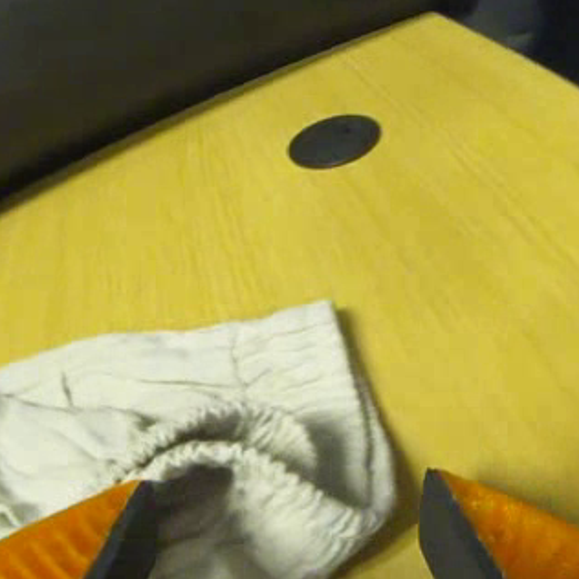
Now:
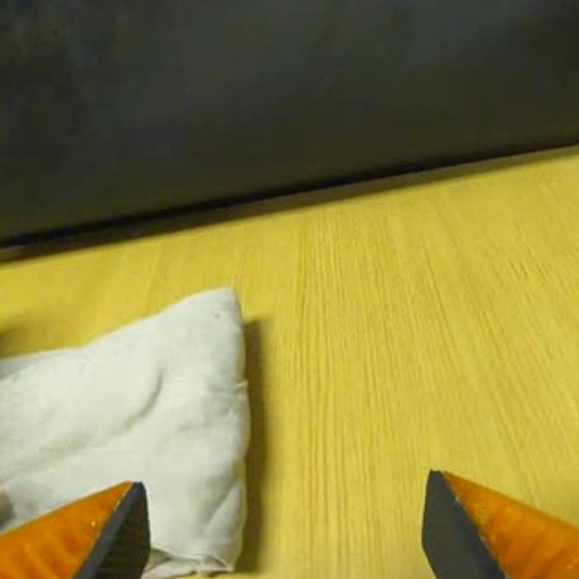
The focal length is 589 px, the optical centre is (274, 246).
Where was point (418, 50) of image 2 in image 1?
out of view
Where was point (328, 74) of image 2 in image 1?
out of view
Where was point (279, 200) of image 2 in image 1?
out of view
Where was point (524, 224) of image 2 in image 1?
[142, 211]
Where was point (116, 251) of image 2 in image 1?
out of view
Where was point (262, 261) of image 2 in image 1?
out of view
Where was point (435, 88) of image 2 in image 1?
[0, 68]
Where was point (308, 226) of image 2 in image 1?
out of view
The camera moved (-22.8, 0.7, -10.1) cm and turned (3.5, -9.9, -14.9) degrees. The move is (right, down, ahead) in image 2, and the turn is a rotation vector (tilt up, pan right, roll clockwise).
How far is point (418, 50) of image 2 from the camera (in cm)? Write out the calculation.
Same point in image 1: out of view, so can't triangulate
Depth by eye: about 47.0 cm
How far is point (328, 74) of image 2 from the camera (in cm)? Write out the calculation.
Same point in image 1: out of view, so can't triangulate
Depth by eye: about 48.5 cm
